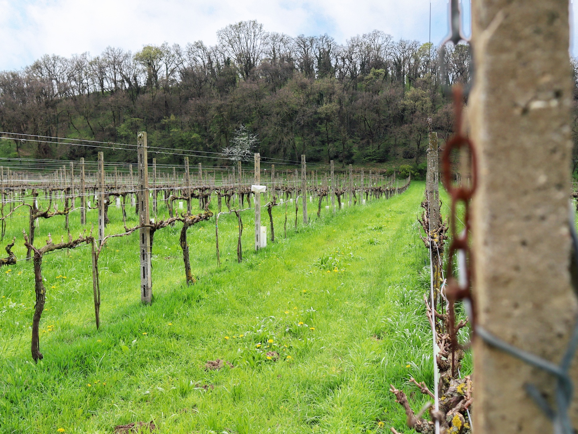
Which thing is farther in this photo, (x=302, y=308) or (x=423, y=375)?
(x=302, y=308)

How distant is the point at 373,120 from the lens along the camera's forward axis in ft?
197

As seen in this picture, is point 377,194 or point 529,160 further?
point 377,194

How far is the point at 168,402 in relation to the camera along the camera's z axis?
394 cm

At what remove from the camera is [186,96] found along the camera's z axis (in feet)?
209

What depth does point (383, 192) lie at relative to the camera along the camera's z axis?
33.9 meters

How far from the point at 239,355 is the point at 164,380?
865 millimetres

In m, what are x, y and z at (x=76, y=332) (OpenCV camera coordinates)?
(-2.94, 1.60, 5.61)

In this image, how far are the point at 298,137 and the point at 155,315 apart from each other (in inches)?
2187

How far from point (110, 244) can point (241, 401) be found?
847 cm

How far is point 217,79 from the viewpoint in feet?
214

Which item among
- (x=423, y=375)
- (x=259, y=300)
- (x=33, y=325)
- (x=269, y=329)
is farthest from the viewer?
(x=259, y=300)

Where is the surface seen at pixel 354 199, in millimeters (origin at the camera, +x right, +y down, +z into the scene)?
(3948, -1067, 23327)

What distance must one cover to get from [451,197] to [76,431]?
4.04 m

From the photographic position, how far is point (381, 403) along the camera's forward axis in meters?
3.55

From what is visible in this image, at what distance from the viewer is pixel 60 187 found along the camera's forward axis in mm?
20141

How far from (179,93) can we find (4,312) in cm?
6285

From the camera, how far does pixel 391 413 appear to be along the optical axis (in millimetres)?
3377

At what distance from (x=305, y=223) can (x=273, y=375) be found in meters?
10.2

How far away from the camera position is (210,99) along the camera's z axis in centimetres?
5998

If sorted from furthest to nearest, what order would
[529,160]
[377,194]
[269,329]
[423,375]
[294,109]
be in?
[294,109] > [377,194] > [269,329] > [423,375] > [529,160]

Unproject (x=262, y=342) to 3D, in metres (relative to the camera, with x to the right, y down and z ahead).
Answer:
(-0.33, 1.60, 5.02)

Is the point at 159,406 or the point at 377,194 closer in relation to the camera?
the point at 159,406
